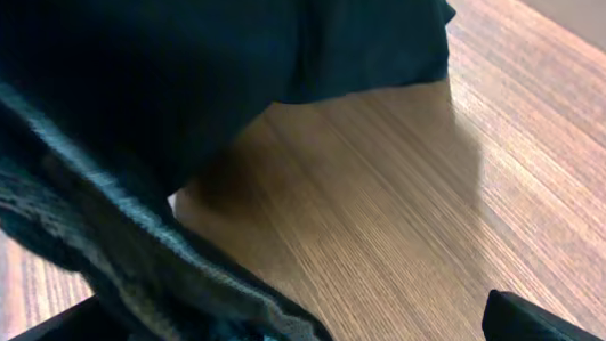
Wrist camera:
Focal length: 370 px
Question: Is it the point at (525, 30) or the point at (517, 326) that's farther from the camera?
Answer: point at (525, 30)

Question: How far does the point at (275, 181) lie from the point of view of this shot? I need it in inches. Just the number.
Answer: 14.4

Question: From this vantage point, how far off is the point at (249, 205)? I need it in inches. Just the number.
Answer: 14.1

